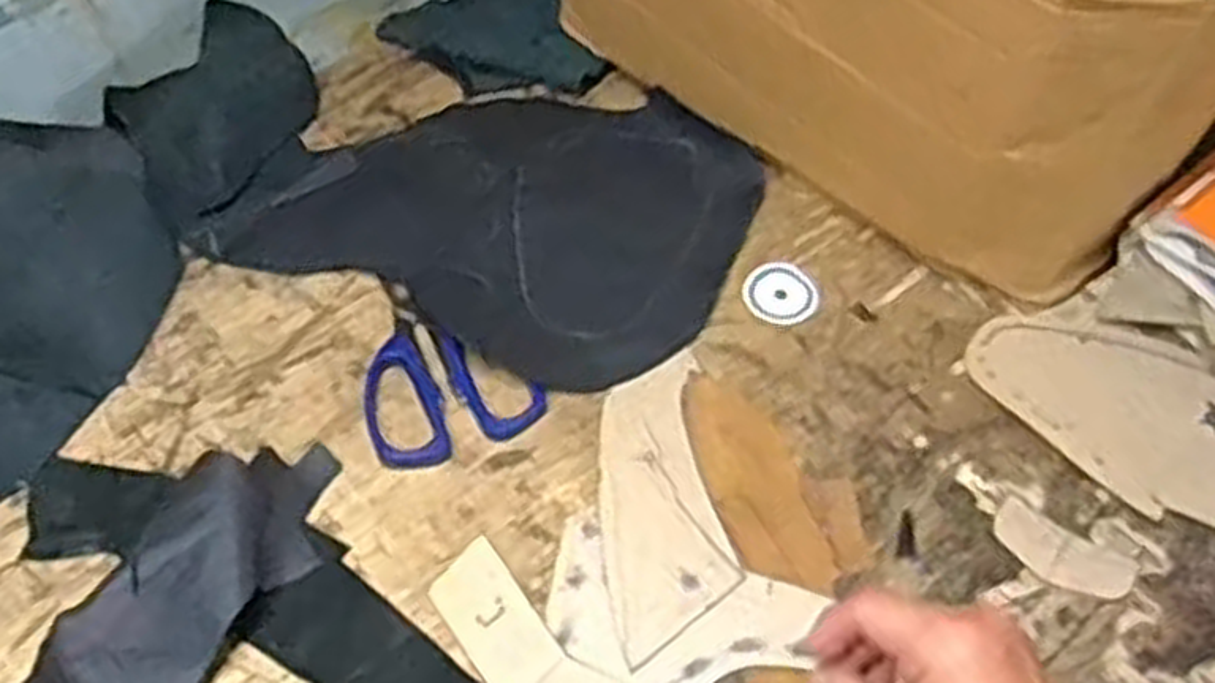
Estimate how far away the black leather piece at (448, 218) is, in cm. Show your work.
Opposite edges: (271, 155), (706, 325)
Physical size ≈ 26.9 cm
Apparent size = sqrt((706 - 271)^2 + (325 - 155)^2) = 467 px
Focal length ≈ 1220 px
Distance from the camera = focal length * physical size / apparent size = 1220 * 26.9 / 467 = 70.3 cm
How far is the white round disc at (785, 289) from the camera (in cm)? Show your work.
Opposite edges: (741, 294), (820, 294)
Physical size ≈ 4.3 cm
Apparent size = 820 - 741 = 79 px
Distance from the camera = focal length * physical size / apparent size = 1220 * 4.3 / 79 = 66.4 cm
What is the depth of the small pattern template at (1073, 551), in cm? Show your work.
Opposite edges: (993, 519), (1129, 591)
Physical size ≈ 7.2 cm
Apparent size = sqrt((1129 - 993)^2 + (591 - 519)^2) = 154 px
Distance from the camera = focal length * physical size / apparent size = 1220 * 7.2 / 154 = 57.0 cm
